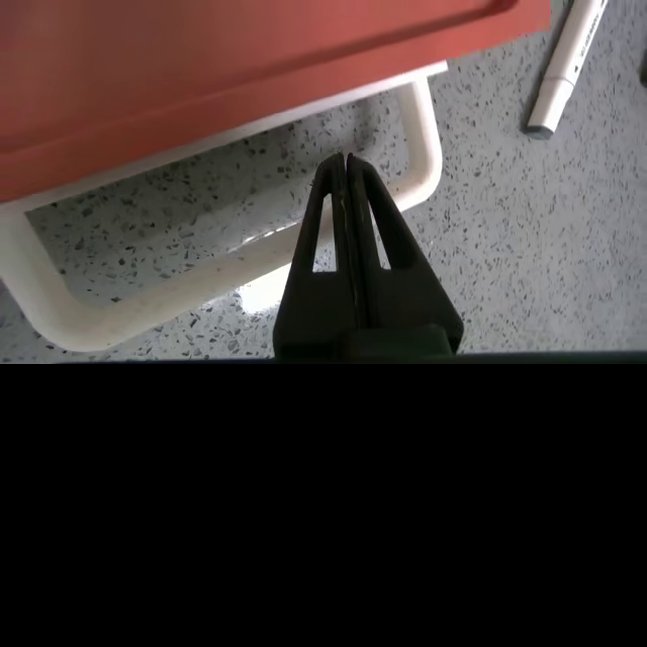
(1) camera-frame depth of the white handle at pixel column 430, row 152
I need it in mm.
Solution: 130
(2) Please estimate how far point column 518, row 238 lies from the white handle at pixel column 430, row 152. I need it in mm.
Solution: 141
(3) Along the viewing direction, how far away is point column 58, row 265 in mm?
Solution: 127
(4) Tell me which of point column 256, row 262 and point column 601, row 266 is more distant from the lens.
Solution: point column 601, row 266
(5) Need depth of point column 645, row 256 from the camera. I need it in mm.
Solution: 288
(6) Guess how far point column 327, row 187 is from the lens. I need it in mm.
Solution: 113
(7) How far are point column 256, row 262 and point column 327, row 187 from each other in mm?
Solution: 35
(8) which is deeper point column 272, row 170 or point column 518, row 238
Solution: point column 518, row 238
